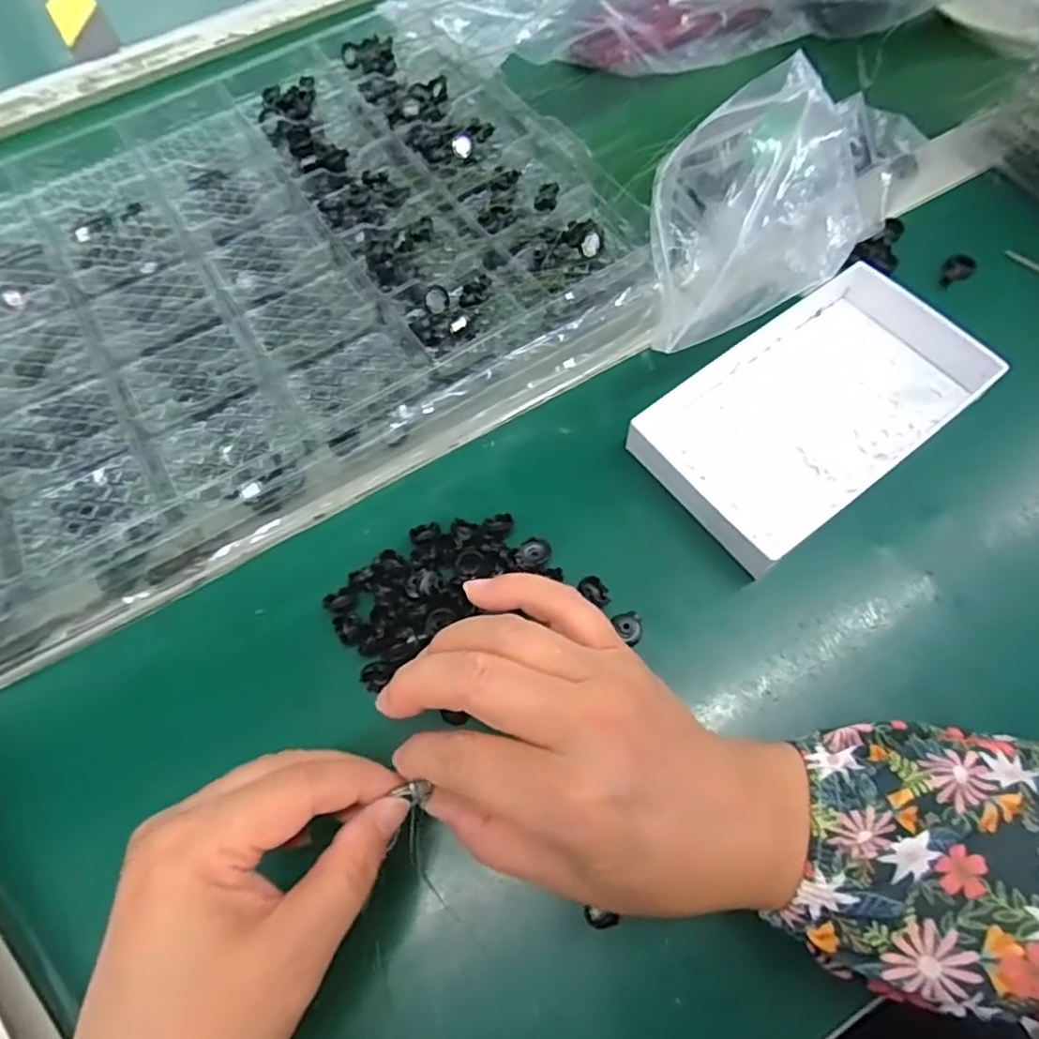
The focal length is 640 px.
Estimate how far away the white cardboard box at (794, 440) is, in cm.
34.1
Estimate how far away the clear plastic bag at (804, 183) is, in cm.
32.2
